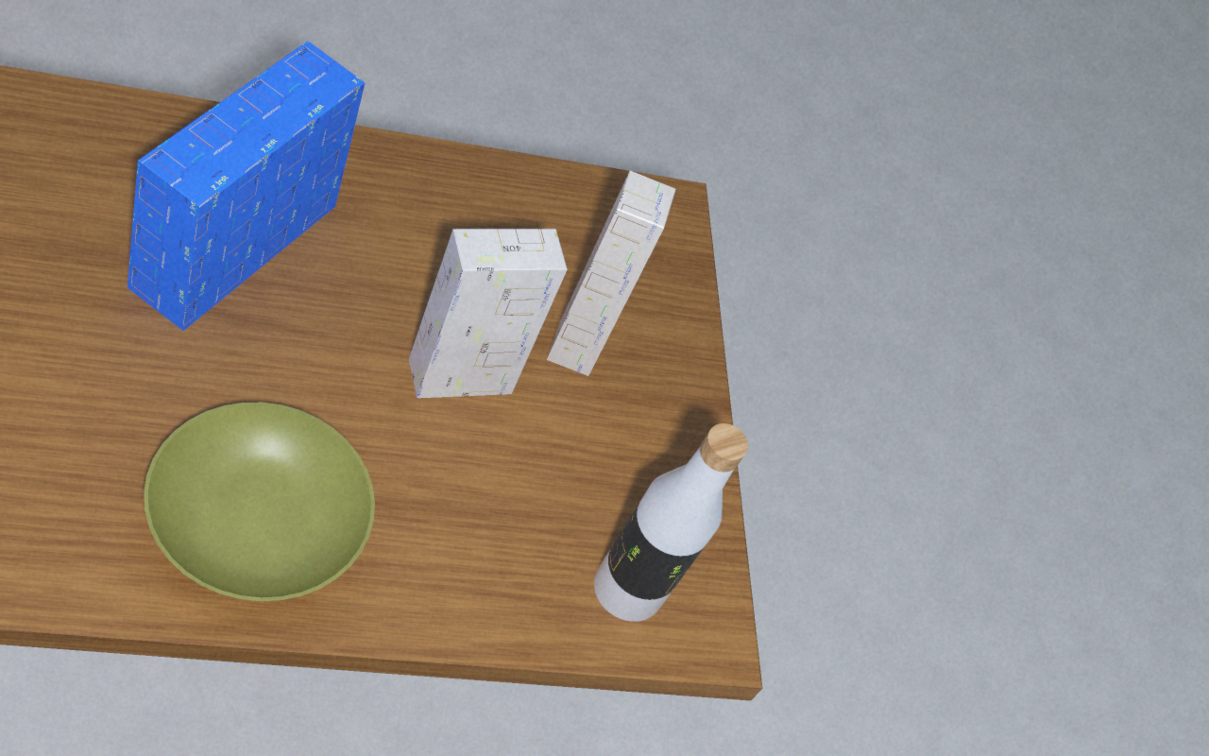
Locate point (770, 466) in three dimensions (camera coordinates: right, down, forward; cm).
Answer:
(24.7, 13.2, 233.0)

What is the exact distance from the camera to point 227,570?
1175mm

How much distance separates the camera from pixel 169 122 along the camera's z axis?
55.41 inches

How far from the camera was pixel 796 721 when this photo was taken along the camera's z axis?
6.898ft

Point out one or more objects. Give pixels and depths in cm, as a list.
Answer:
- bowl (259, 501): 121.8 cm

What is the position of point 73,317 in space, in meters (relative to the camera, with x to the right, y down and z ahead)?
(-0.431, -0.049, 1.266)

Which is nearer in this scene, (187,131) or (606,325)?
(187,131)

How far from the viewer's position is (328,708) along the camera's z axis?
1.921m

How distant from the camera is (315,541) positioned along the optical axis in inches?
47.72

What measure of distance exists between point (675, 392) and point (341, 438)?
1.059 ft

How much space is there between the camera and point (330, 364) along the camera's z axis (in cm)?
131.3

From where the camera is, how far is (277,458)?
1240mm

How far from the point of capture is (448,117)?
99.76 inches

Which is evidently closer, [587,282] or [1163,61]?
[587,282]

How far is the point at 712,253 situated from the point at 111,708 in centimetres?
91.7

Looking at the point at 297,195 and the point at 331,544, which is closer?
the point at 331,544

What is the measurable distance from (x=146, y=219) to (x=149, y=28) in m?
1.357

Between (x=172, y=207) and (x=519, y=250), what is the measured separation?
265 millimetres
